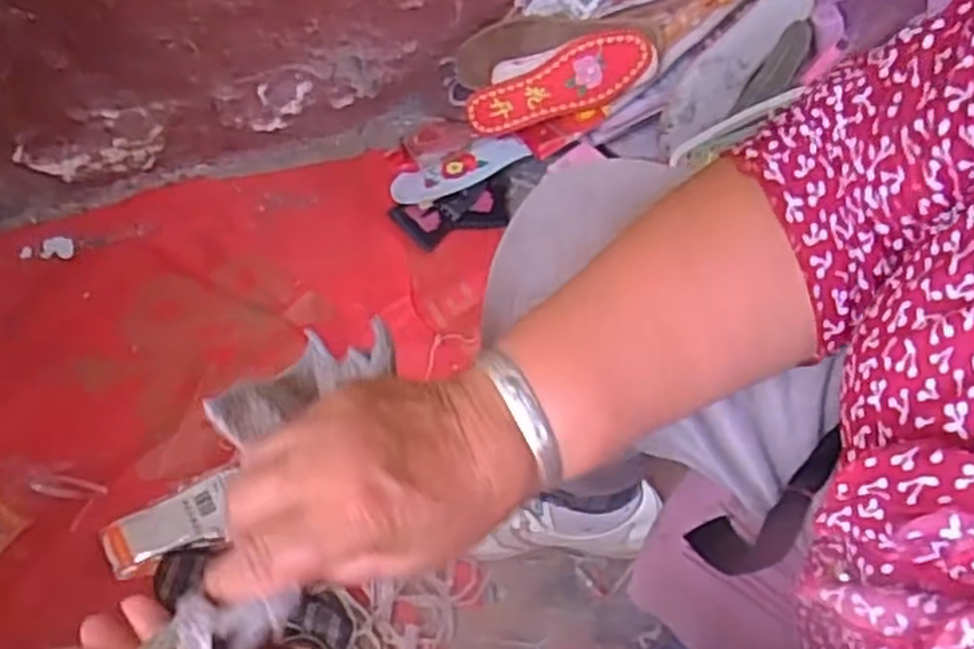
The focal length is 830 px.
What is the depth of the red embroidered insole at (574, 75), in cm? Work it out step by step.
Opposite edges: (467, 121), (656, 46)
Physical size: about 23.0 cm
Apparent size = sqrt((656 - 467)^2 + (121 - 46)^2) = 203 px
Depth = focal length * physical size / apparent size = 830 * 23.0 / 203 = 94.0 cm
